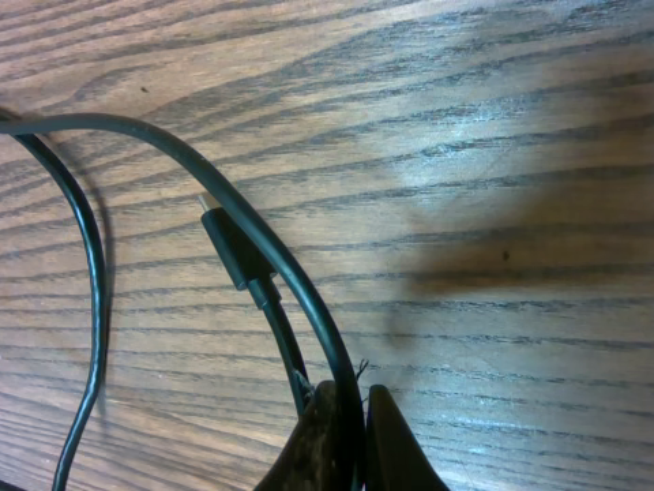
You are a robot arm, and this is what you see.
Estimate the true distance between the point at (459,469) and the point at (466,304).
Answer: ~5.3 centimeters.
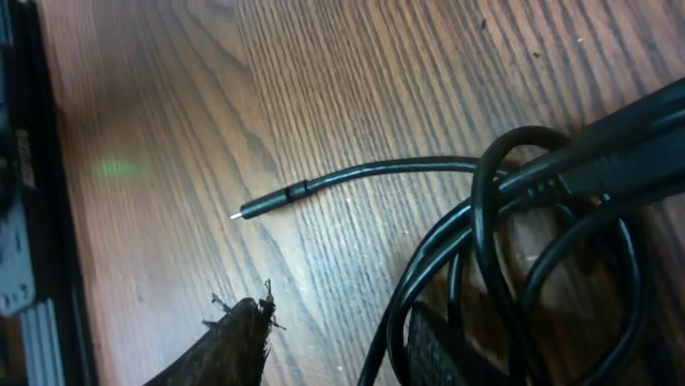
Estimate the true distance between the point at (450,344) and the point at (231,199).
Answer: ~12.5 centimeters.
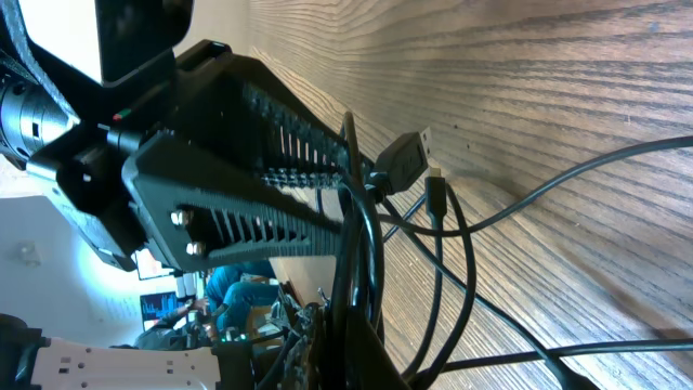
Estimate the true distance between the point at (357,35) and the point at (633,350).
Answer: ~32.1 centimeters.
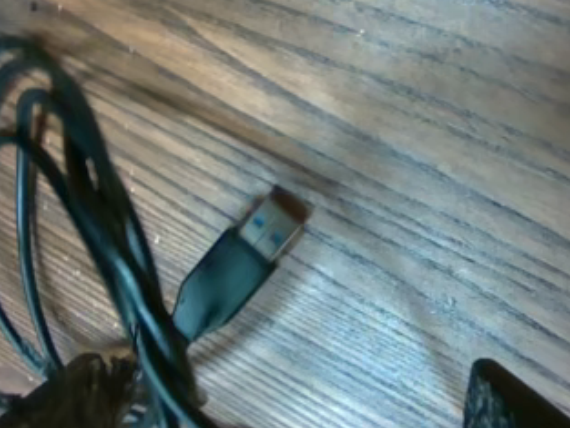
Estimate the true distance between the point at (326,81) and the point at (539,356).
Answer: ~8.3 centimeters.
